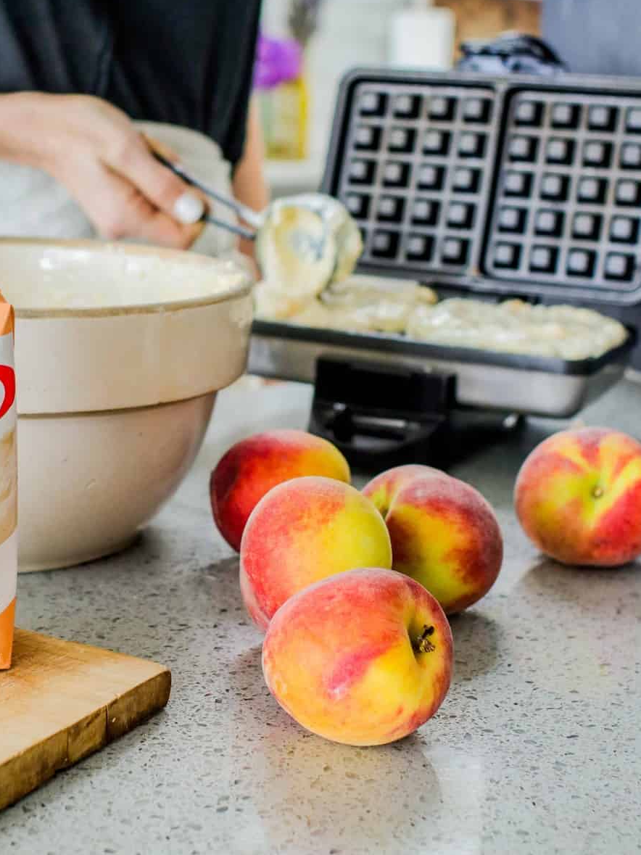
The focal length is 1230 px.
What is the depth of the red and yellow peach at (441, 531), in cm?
69.8
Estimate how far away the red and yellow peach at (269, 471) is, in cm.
76.2
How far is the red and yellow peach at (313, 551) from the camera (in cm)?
63.0
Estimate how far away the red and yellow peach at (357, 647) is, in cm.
54.7
